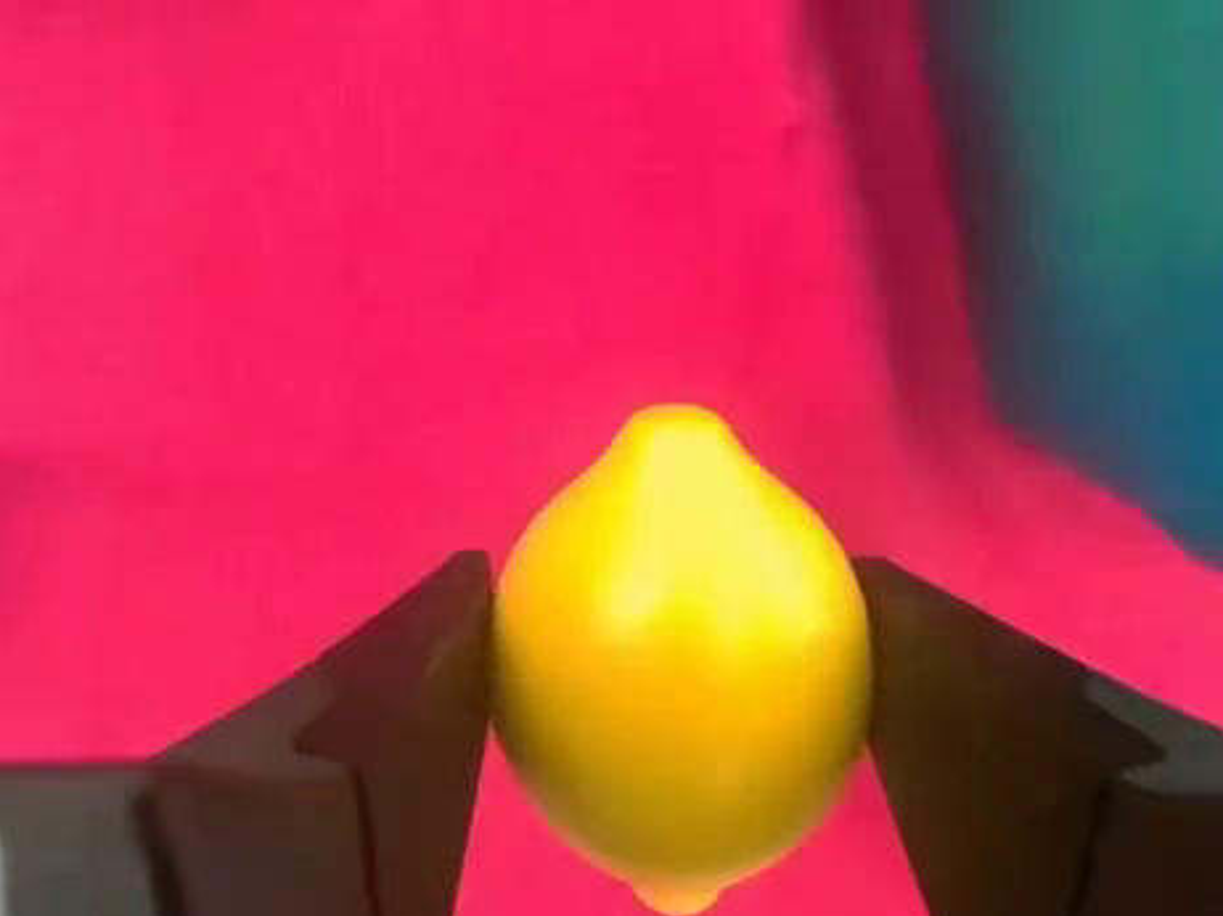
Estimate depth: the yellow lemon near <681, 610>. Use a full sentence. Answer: From the lens, the yellow lemon near <681, 610> is about 83 millimeters away.
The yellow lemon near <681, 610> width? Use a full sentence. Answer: Side to side, the width of the yellow lemon near <681, 610> is about 44 millimeters.
